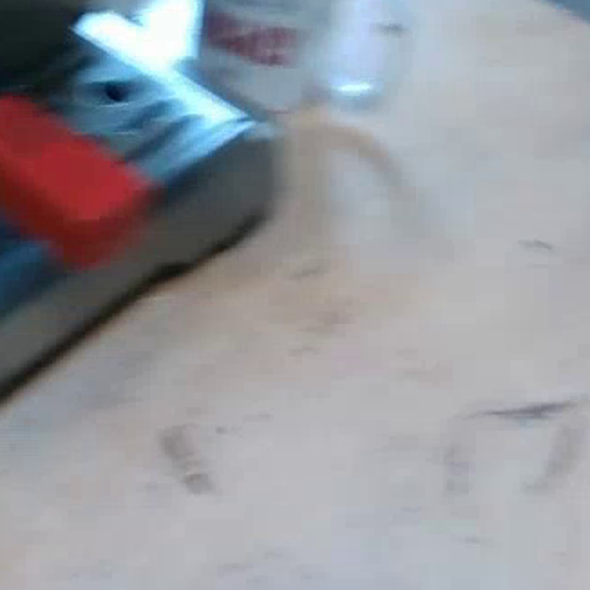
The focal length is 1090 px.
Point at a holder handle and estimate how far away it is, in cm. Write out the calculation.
Pixel: (47, 178)
Edges: (7, 221), (72, 129)
Span in the image = √((72 − 7)² + (221 − 129)²) = 113 px
Physical span ≈ 2.7 cm
Depth = focal length × physical span ÷ span in the image = 1090 × 2.7 ÷ 113 = 26.0 cm
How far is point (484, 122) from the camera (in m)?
0.624
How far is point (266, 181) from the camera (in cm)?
51.4
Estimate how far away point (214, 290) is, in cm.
49.4
